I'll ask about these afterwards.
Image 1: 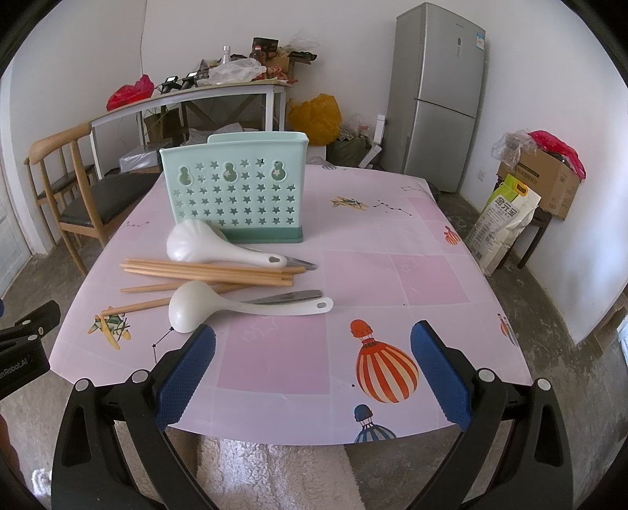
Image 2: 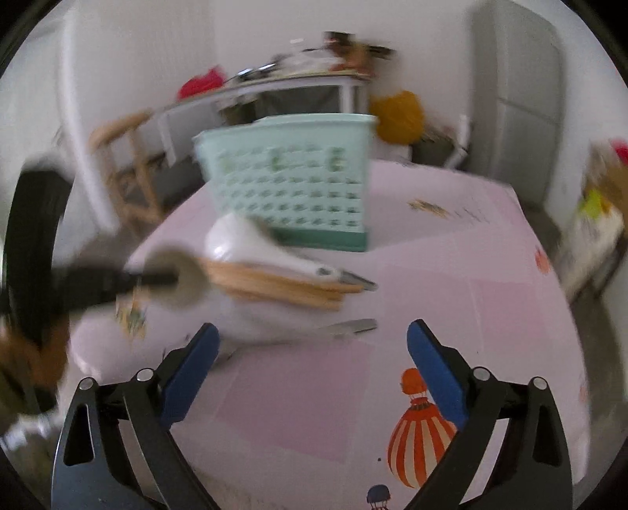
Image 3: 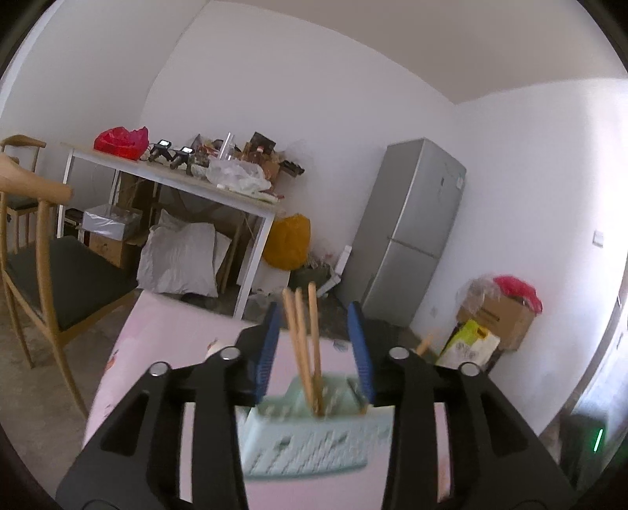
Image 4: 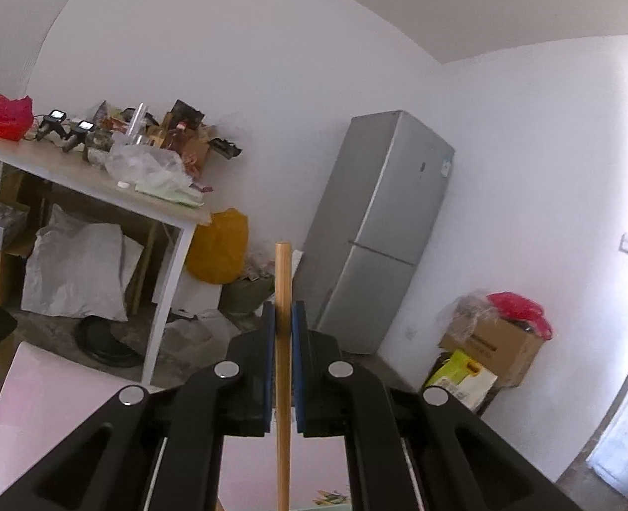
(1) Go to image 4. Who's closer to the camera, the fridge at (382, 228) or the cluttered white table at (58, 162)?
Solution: cluttered white table
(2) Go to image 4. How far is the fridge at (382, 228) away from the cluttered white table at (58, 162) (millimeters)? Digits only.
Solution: 1668
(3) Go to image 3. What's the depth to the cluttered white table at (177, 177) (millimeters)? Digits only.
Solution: 751
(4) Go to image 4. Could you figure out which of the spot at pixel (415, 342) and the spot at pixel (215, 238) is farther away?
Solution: spot at pixel (415, 342)
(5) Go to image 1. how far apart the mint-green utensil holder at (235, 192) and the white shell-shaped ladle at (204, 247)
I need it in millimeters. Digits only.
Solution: 77
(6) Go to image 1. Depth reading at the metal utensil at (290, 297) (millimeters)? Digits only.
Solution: 254
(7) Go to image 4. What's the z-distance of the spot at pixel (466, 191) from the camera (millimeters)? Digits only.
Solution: 1901
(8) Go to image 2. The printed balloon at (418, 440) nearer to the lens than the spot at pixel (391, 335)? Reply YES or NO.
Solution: YES
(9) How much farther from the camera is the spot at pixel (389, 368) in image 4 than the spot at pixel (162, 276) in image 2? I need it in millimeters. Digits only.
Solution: 1899
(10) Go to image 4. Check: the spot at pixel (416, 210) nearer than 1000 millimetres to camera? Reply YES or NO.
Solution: NO
